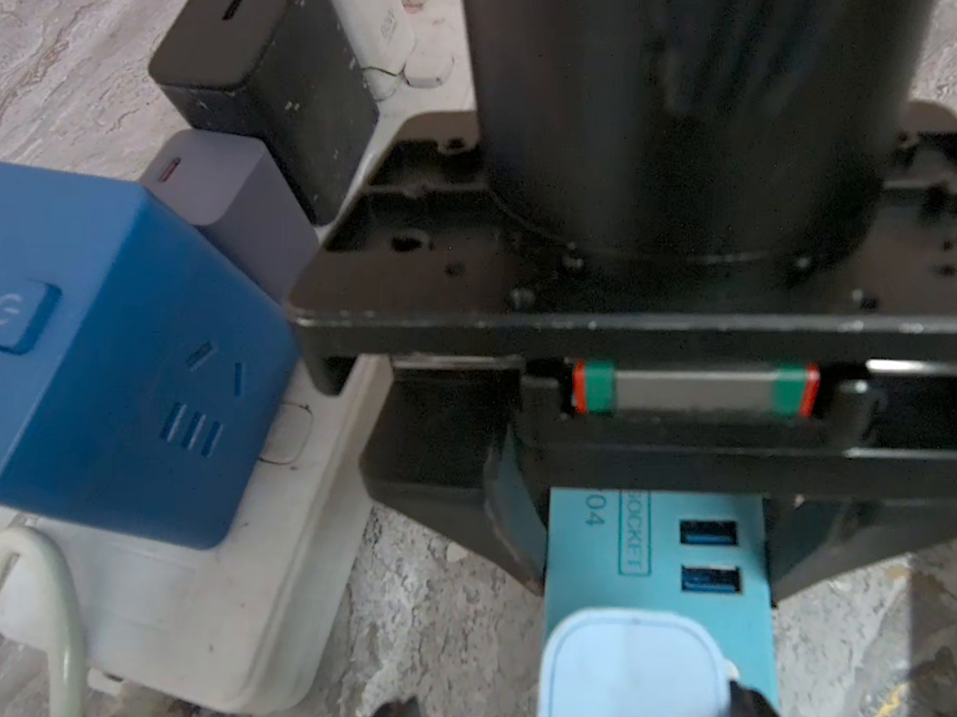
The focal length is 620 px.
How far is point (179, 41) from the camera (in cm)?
15.0
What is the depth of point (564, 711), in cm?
8.8
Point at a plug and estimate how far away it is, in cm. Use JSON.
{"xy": [45, 359], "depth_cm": 10.5}
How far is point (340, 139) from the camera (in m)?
0.18
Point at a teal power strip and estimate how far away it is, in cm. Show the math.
Pixel: (642, 550)
Endpoints: (544, 590), (770, 600)
Size in the image = √((770 − 544)² + (600 − 590)²) = 226 px
Actual size ≈ 4.4 cm
Depth = focal length × actual size ÷ size in the image = 620 × 4.4 ÷ 226 = 12.1 cm
